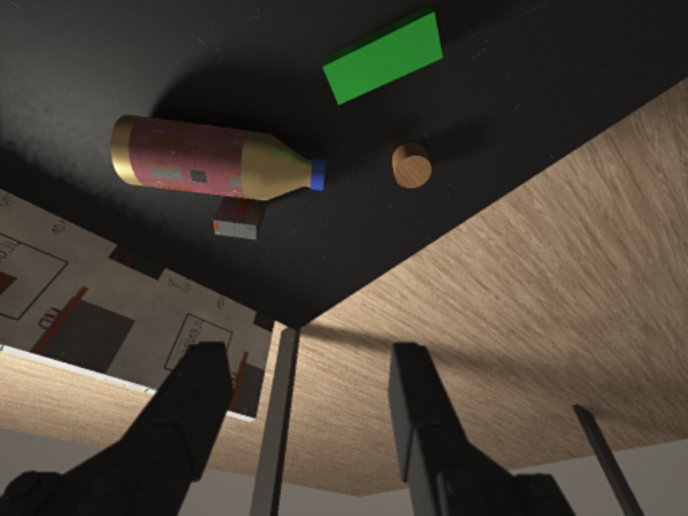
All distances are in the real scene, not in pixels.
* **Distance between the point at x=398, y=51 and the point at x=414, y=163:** 9.9 cm
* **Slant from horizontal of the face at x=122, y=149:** 30°
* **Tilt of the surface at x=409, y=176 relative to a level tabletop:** 0°
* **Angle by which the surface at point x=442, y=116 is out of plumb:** 90°
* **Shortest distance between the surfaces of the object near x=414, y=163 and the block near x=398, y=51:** 7.1 cm
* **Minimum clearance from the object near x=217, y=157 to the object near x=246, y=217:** 1.5 cm
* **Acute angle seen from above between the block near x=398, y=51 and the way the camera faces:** 66°
